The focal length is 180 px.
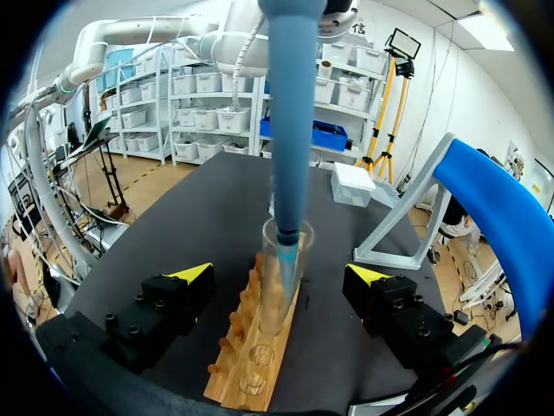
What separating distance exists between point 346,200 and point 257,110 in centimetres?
152.8

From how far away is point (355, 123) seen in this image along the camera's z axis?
1958 millimetres

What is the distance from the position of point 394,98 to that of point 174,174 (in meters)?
2.882

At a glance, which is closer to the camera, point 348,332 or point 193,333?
point 193,333

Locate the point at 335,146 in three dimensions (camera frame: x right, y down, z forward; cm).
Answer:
(52.0, -53.8, 163.0)

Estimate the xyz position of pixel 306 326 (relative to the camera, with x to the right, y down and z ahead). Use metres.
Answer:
(0.036, 0.171, 0.209)

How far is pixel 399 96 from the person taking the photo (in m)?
1.586

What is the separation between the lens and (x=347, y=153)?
1.703 metres

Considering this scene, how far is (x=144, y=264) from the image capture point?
0.243m

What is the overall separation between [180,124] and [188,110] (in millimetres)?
283

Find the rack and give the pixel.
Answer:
(250, 360)

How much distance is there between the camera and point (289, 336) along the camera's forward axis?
0.640 feet

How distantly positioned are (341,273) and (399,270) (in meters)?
0.135

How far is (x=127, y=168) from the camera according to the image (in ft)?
6.735

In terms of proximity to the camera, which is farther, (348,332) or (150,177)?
(150,177)

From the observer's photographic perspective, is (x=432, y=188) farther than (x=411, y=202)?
Yes

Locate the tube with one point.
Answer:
(273, 298)

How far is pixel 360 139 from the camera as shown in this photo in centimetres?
203.3

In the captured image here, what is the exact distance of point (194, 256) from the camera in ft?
0.929
